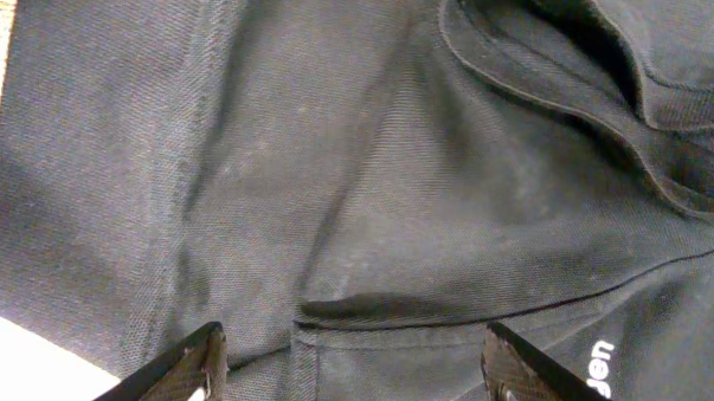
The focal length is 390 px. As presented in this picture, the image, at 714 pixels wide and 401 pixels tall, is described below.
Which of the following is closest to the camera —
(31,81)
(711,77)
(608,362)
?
(31,81)

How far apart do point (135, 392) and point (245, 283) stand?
0.080 m

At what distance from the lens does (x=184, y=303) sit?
5.53 inches

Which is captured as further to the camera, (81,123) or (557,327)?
(557,327)

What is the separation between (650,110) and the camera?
0.457 ft

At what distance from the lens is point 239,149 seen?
129 mm

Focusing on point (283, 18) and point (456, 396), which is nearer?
point (283, 18)

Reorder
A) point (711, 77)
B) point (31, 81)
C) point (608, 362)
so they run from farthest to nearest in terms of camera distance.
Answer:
point (608, 362) > point (711, 77) > point (31, 81)

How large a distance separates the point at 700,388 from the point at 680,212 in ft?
0.304

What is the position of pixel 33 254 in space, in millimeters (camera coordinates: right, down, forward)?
(-111, 19, 131)

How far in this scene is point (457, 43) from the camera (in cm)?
12.8

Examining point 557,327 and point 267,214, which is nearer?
point 267,214

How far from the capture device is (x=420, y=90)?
0.131 m

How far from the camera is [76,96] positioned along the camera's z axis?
120 mm

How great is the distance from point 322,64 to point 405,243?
0.069 metres

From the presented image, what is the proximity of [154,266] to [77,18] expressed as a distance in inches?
3.22

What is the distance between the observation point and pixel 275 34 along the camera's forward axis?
122 millimetres

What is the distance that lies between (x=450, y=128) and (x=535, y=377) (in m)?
0.088

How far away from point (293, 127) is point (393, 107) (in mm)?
35

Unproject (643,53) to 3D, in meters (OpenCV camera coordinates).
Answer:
(0.101, -0.052, 0.134)

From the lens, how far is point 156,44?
0.119 meters

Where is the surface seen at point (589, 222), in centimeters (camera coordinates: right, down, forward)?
(9.1, 0.9, 14.9)

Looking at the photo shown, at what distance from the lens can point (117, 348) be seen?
14.2 centimetres
